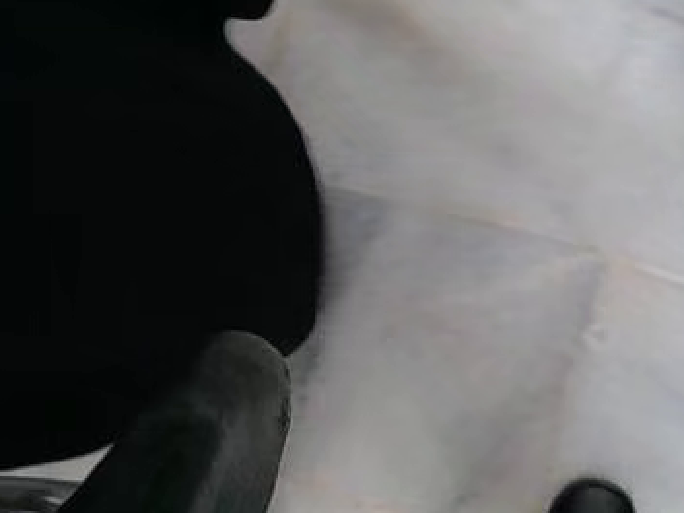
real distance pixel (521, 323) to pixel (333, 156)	0.206 meters
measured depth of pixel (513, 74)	0.619 meters
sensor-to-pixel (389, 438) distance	0.623 meters
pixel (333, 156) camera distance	0.656 meters
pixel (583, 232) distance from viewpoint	0.593 meters
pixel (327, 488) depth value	0.636 meters
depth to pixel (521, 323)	0.600 meters
